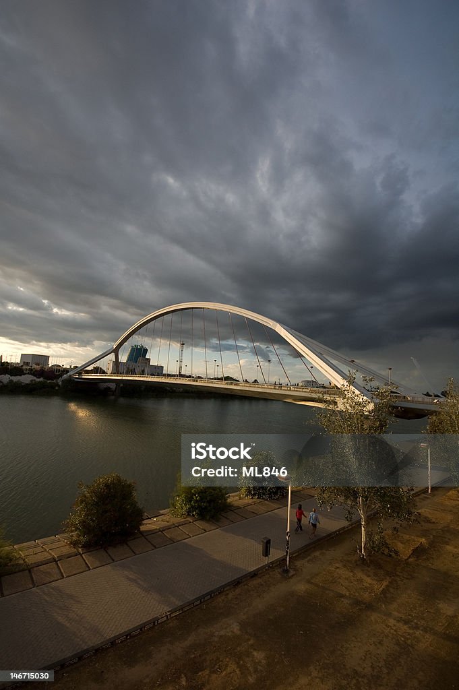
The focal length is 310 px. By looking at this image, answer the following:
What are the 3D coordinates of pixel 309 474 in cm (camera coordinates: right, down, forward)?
(374, 606, 1440)

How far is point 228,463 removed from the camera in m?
22.2

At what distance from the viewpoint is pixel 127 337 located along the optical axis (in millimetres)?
73188

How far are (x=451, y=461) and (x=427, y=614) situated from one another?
9603 mm

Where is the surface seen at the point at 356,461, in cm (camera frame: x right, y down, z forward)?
(369, 340, 898)

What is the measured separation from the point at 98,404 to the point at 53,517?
50.1m

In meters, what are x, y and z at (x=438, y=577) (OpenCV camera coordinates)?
(5.62, 6.27, 8.30)

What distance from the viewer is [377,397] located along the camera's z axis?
961 centimetres

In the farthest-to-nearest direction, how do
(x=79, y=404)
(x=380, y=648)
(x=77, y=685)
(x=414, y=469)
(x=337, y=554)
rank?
(x=79, y=404)
(x=414, y=469)
(x=337, y=554)
(x=380, y=648)
(x=77, y=685)

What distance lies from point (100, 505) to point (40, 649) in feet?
13.0

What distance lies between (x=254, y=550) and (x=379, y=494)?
3.95 meters

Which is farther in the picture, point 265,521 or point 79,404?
point 79,404

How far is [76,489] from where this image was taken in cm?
1590

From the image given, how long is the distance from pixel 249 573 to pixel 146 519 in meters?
4.89

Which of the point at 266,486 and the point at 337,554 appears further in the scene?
the point at 266,486

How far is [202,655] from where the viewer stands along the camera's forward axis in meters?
5.48

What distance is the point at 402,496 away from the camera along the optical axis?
8.75 metres

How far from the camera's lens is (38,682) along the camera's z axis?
16.3 feet

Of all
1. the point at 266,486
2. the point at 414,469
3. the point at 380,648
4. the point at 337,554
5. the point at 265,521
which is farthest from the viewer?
the point at 414,469

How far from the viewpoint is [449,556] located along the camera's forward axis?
940cm

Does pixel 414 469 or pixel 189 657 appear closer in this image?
pixel 189 657

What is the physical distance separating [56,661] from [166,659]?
1803mm

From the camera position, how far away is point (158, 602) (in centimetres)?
670
